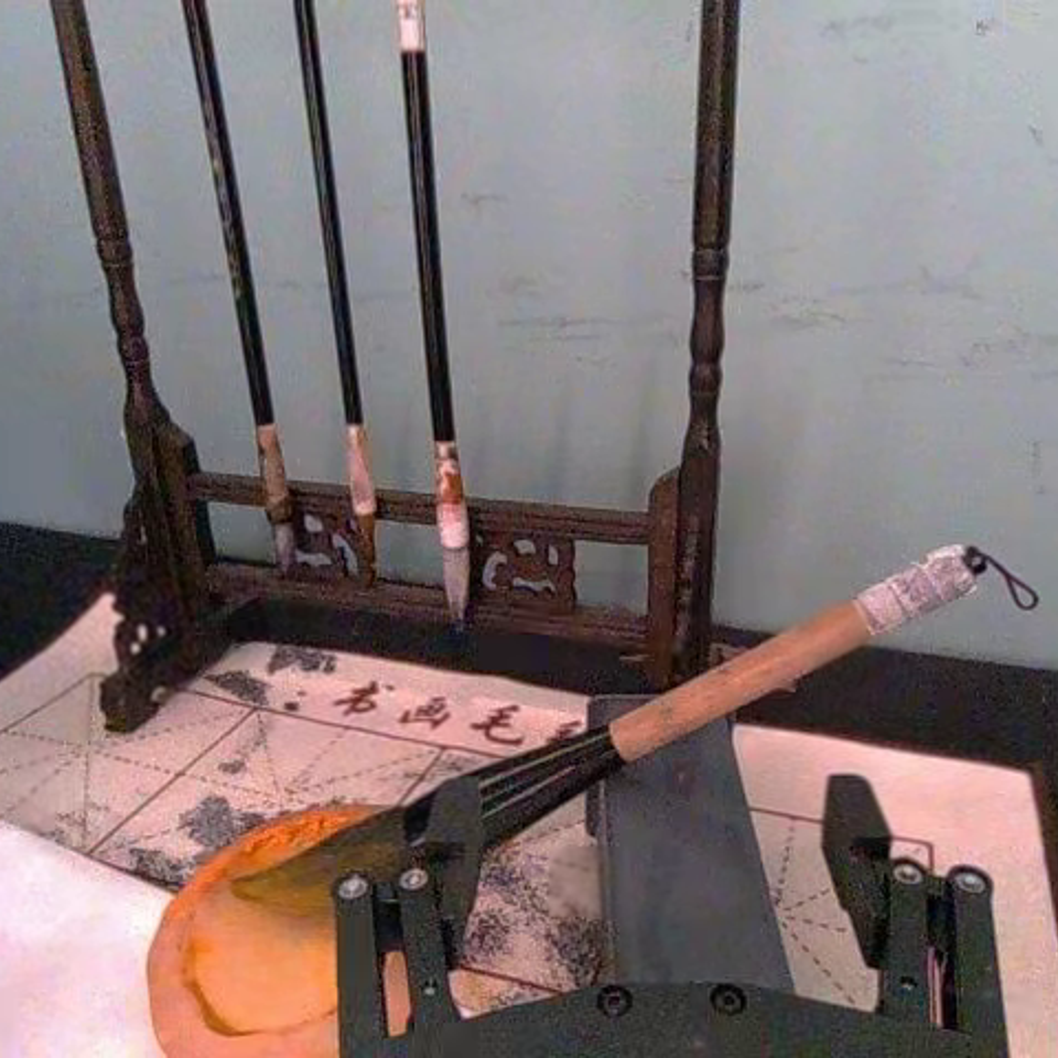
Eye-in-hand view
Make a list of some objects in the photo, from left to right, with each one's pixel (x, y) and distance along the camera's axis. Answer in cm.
dark wooden brush stand: [179, 602], 41.2 cm
wooden handle calligraphy brush: [452, 521], 34.7 cm
wooden handle calligraphy brush: [514, 794], 25.0 cm
dark gray rectangular block: [686, 891], 22.3 cm

